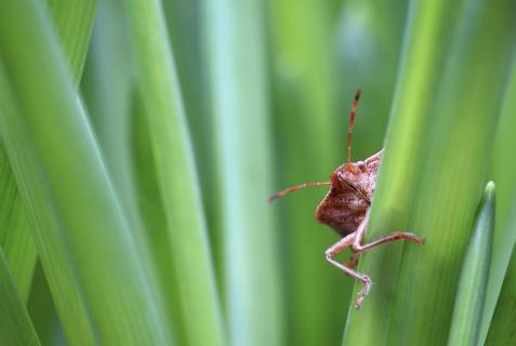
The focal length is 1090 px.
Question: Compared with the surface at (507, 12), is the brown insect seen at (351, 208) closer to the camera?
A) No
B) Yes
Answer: A

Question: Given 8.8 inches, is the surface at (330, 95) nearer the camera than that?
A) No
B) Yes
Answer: B

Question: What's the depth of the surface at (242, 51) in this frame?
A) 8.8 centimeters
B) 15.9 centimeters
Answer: A

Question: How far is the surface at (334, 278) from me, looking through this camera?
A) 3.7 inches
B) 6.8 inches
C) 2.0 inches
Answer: A

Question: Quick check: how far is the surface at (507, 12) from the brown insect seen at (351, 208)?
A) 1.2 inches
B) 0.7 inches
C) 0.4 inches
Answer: A

